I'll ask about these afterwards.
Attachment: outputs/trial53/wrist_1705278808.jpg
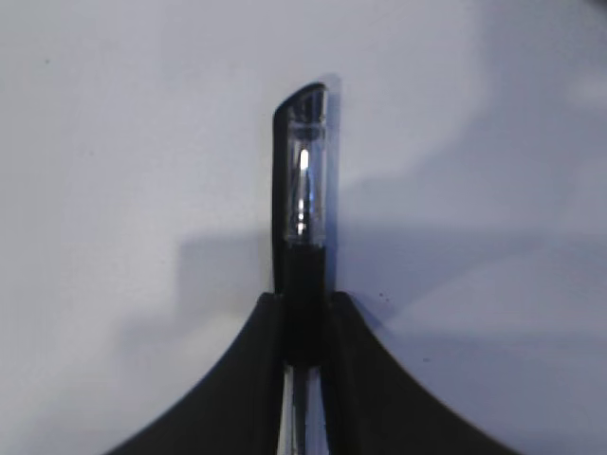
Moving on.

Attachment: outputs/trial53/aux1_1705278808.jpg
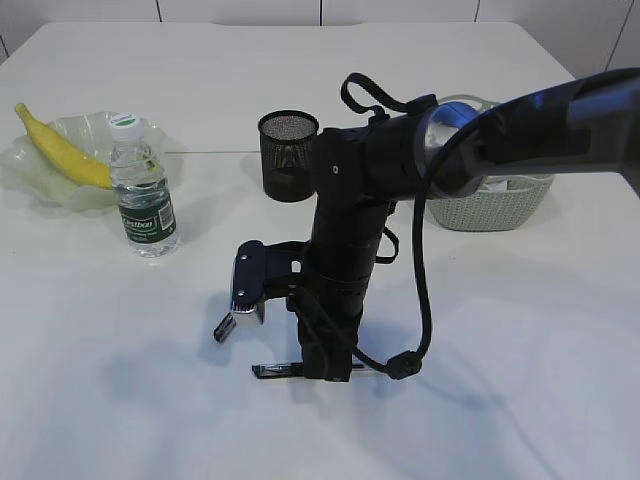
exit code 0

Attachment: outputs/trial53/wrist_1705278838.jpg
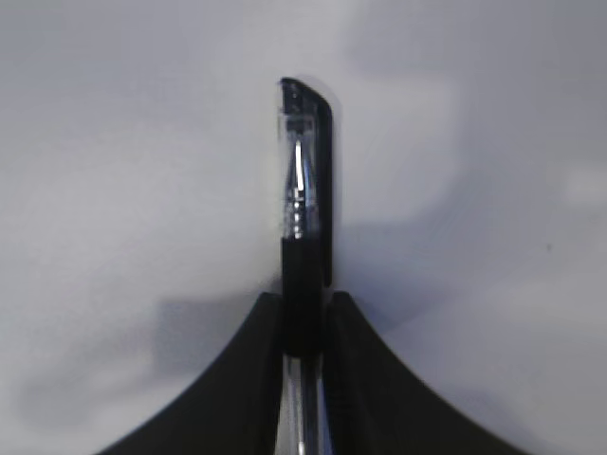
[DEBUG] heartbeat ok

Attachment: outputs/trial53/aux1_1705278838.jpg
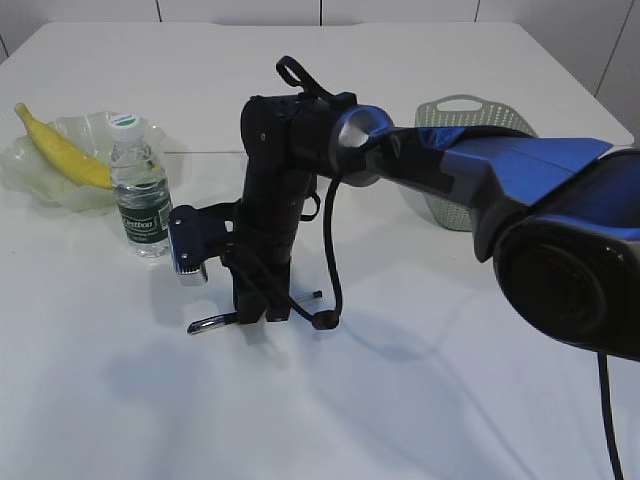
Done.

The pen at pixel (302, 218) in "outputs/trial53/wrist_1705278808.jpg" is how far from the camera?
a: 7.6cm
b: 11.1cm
b
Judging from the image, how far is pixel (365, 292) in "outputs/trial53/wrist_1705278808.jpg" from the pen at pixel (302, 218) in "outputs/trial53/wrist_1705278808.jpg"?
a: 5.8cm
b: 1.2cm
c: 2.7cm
c
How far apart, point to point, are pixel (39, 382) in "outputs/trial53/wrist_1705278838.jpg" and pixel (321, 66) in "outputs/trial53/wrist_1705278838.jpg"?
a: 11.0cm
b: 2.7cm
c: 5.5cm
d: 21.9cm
a
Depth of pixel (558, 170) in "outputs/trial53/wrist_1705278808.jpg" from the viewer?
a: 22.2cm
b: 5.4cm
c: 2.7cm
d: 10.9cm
d
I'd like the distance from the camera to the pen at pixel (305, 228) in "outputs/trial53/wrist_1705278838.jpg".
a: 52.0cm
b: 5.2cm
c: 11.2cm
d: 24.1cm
c
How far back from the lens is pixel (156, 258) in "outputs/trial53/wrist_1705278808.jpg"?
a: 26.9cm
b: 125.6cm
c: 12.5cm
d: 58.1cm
c
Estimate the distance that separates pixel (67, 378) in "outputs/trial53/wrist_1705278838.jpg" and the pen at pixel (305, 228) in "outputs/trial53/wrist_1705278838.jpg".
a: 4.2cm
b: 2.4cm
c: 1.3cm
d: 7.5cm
d
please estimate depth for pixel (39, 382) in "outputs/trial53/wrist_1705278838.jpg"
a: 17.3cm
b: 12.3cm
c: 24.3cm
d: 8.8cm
b
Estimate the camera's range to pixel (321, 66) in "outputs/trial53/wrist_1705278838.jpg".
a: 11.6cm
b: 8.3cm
a
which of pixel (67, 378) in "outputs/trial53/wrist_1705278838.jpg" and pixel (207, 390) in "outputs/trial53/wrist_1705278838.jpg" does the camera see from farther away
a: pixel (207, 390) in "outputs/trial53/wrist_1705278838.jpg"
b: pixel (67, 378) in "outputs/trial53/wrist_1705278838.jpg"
b
